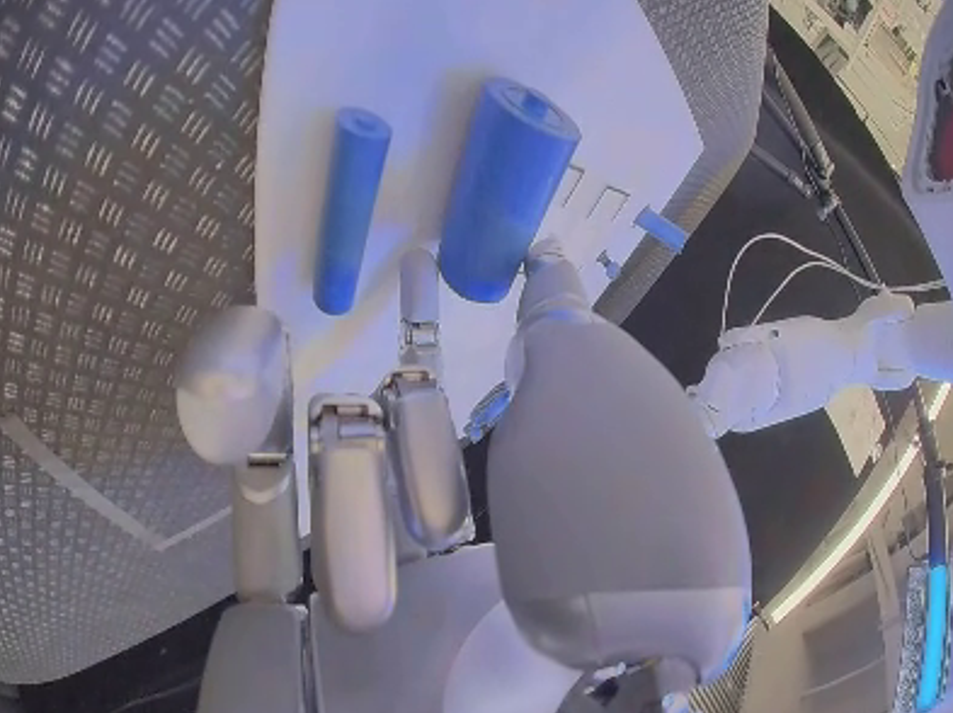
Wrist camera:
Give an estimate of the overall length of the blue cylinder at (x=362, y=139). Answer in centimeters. 5.0cm
